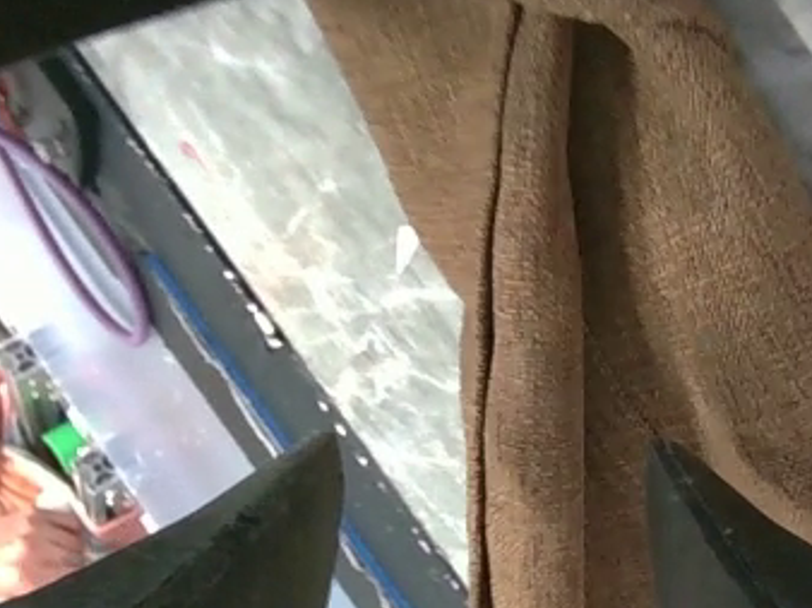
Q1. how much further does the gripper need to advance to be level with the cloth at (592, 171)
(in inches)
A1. Approx. 1.8 in.

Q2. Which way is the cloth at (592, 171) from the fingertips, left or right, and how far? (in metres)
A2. Right by 0.017 m.

